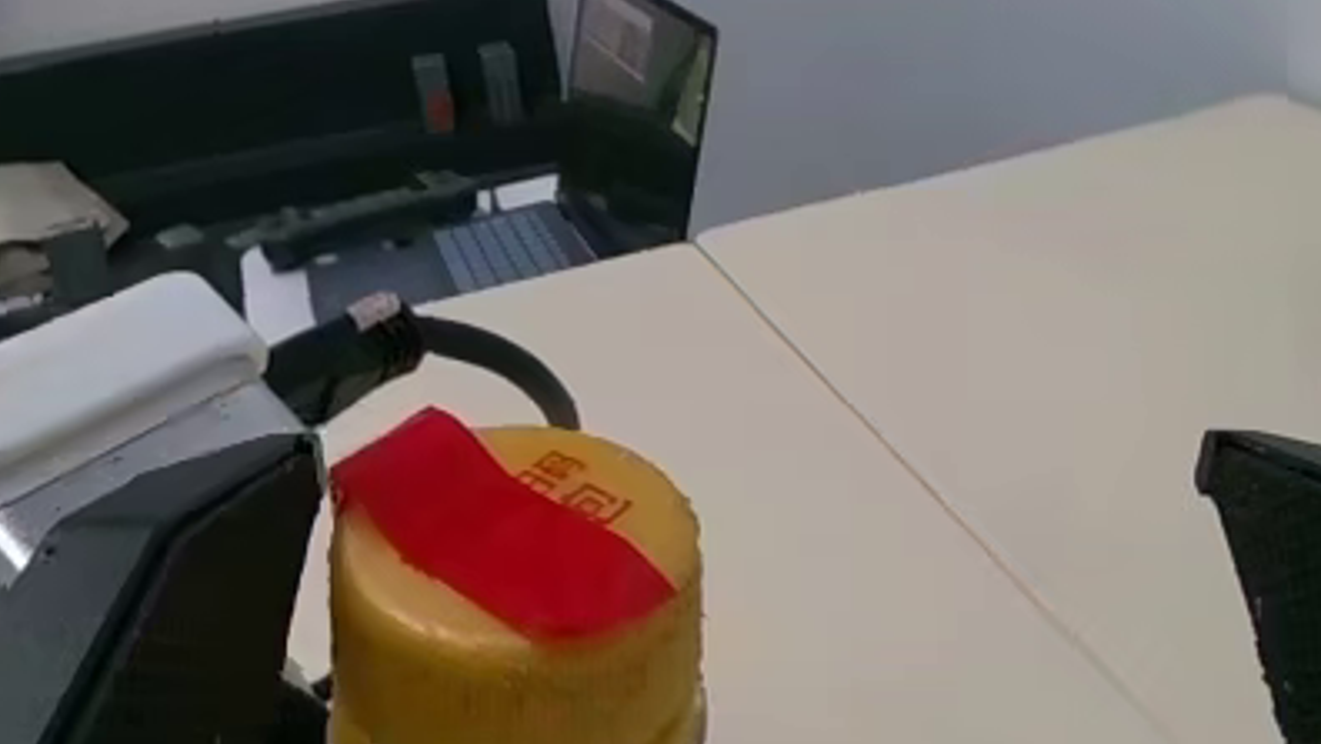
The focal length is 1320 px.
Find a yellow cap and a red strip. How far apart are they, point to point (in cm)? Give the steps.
Yellow cap: at (495, 742), depth: about 9.0 cm
Red strip: at (538, 565), depth: about 9.2 cm
Gap across the image: about 1.2 cm
Depth gap = 9.2 - 9.0 = 0.2 cm
Distance = sqrt(gap across the image^2 + depth gap^2) = sqrt(1.2^2 + 0.2^2) = 1.2 cm
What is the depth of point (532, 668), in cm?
8.8
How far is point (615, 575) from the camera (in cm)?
9.2
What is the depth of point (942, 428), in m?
0.539
